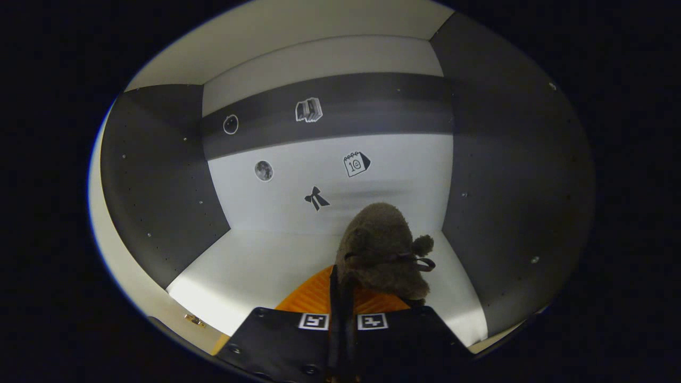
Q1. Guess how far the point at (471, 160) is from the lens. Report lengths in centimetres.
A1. Estimated at 17.4 centimetres.

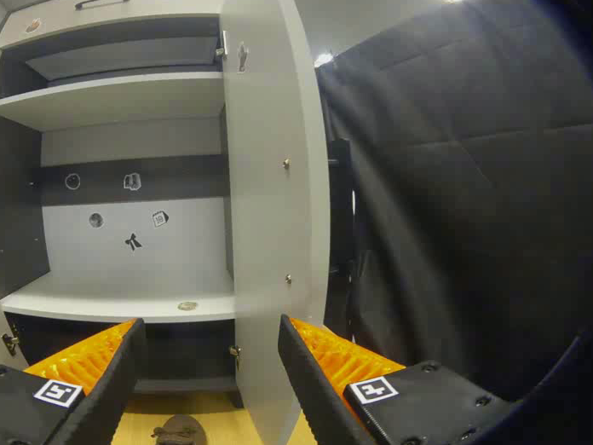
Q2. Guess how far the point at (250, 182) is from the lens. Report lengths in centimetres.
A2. Estimated at 28.9 centimetres.

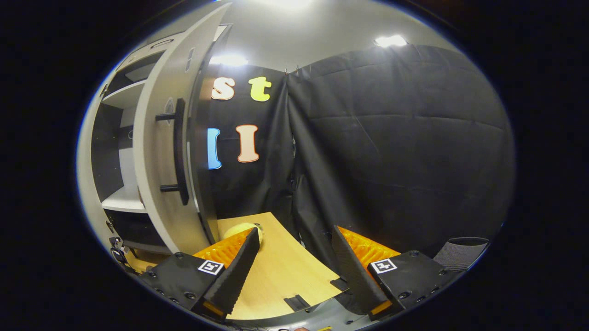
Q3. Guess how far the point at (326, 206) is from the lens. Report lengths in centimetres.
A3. Estimated at 82.7 centimetres.

